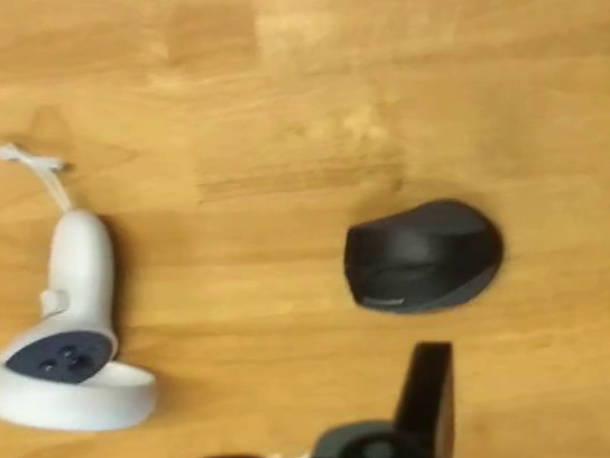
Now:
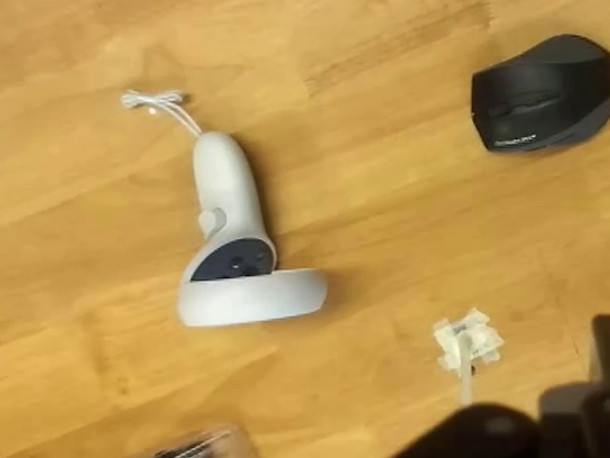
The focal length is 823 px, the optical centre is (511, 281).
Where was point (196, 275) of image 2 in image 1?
[17, 357]
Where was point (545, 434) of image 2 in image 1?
on the gripper
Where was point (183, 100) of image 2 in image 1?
[63, 168]
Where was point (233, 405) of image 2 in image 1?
out of view
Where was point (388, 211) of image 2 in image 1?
[248, 335]
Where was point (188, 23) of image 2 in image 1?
[92, 94]
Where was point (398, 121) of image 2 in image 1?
[283, 252]
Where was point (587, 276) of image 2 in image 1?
hidden
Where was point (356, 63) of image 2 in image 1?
[255, 184]
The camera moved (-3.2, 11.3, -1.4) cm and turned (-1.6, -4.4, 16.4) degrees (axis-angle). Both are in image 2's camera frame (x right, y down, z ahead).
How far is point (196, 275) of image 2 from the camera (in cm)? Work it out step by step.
In image 1: (17, 357)
Lens distortion: small
Corrected for the turn = (17, 357) rotated by (1.6, 4.4, -16.4) degrees = (136, 453)
Parallax in y = 453 - 275 = 178 px
Pixels from centre = 453 - 281 = 172 px
Depth = (focal length * move down - pixels from centre * move ahead) / parallax = (823 * 11.3 - 172 * (-1.4)) / 178 = (9299.9 - (-240.8)) / 178 = 9540.7 / 178 = 53.6 cm
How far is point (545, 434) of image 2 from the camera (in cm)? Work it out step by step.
In image 1: it moves with the camera, so can't triangulate
Depth by eye: about 12.8 cm
